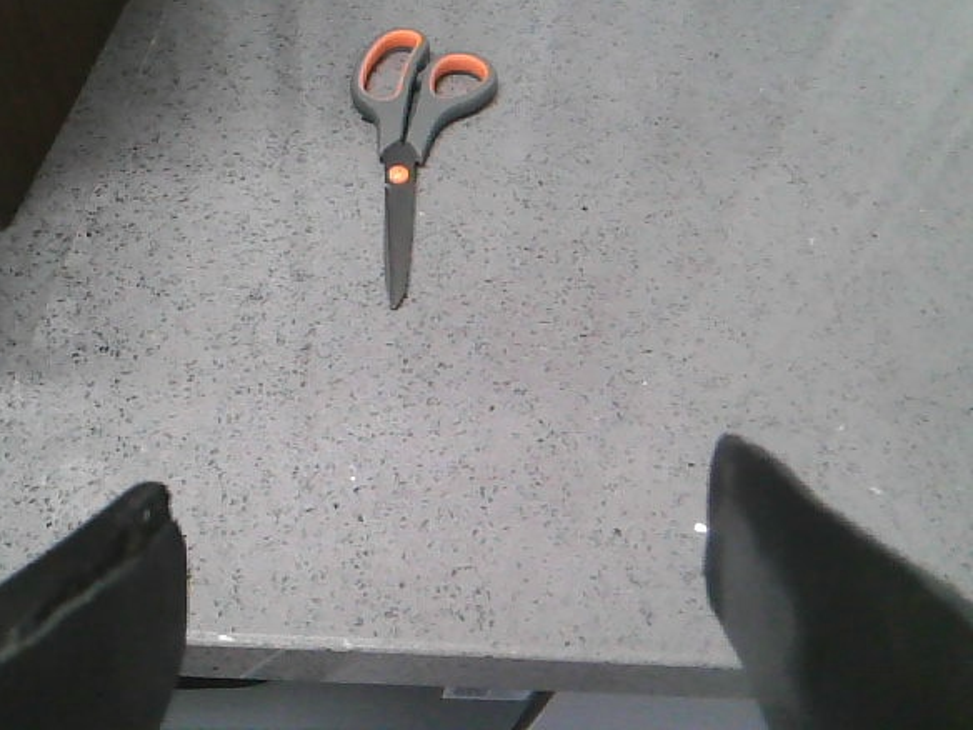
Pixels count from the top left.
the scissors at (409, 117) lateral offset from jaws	19 millimeters to the left
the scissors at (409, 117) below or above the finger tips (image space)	above
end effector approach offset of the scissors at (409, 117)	347 millimeters
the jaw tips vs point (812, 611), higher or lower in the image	higher
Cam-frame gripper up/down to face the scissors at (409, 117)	up
